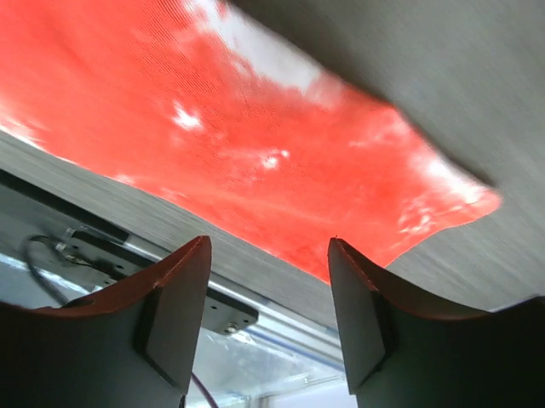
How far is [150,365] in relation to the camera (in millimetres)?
77

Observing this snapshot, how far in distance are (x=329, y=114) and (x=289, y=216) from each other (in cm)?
8.7

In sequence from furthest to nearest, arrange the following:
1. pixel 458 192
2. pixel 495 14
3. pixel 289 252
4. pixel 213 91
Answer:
pixel 289 252
pixel 458 192
pixel 213 91
pixel 495 14

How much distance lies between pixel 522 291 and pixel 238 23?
306 millimetres

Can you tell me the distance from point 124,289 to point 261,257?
0.203 meters

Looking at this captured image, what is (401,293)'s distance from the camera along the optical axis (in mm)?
83

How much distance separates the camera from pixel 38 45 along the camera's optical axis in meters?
0.164

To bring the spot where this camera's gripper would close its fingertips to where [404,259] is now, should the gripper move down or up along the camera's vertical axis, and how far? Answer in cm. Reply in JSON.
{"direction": "down", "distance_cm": 2.7}

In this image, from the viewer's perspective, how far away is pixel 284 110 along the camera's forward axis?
18.0 cm

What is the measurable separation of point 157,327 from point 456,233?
22.4cm

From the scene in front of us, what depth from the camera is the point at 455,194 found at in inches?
8.27

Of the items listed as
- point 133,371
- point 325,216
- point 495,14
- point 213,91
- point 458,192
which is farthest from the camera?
point 325,216

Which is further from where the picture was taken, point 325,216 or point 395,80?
point 325,216

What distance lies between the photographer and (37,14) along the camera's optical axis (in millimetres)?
152

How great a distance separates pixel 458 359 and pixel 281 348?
1.314 feet

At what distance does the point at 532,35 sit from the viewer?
0.142m

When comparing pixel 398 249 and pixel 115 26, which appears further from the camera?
pixel 398 249

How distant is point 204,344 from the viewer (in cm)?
43.7

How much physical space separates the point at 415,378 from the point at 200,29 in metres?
0.156

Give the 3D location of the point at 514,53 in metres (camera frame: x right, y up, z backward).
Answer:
(0.108, 0.067, -0.148)

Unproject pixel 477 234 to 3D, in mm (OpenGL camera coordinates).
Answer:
(145, -22, -236)

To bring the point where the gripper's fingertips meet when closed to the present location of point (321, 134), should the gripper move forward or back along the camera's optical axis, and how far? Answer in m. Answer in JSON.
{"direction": "forward", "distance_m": 0.040}

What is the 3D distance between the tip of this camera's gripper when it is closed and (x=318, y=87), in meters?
0.084

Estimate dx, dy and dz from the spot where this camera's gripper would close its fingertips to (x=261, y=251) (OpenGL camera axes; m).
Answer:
(-0.007, -0.022, -0.129)

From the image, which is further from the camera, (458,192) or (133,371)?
(458,192)

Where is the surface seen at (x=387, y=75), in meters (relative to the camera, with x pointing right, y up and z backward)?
(0.055, 0.063, -0.161)

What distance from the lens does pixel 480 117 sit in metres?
0.172
